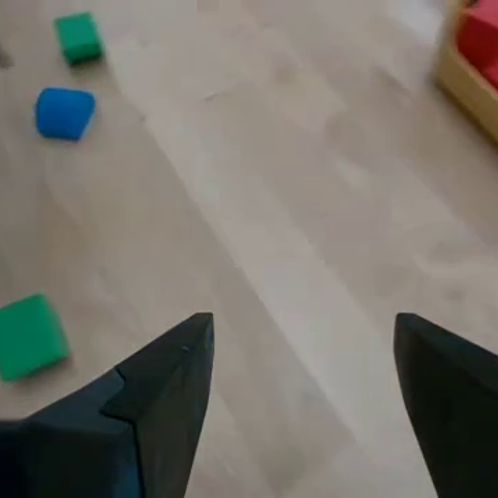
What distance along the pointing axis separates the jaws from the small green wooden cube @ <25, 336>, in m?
The small green wooden cube @ <25, 336> is 0.104m ahead.
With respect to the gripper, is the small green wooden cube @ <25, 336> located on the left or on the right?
It's left for the small green wooden cube @ <25, 336>.
